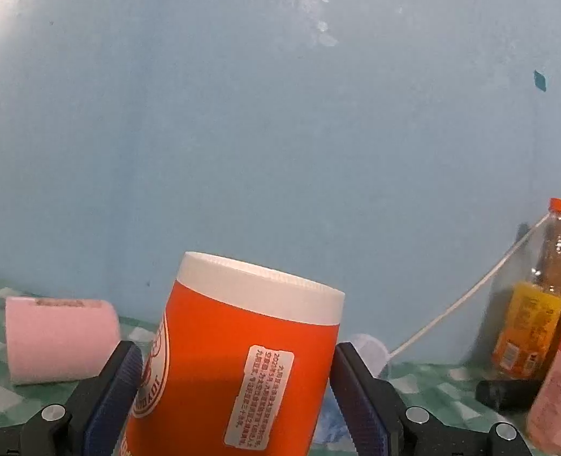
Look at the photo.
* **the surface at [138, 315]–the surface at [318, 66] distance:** 370 millimeters
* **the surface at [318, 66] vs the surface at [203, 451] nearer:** the surface at [203, 451]
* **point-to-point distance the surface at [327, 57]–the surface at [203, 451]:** 394 millimeters
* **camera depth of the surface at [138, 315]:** 372 millimeters
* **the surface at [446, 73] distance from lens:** 369 millimeters
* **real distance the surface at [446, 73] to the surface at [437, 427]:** 437 millimeters
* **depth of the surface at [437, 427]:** 67 millimeters
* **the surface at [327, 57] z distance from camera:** 356 millimeters
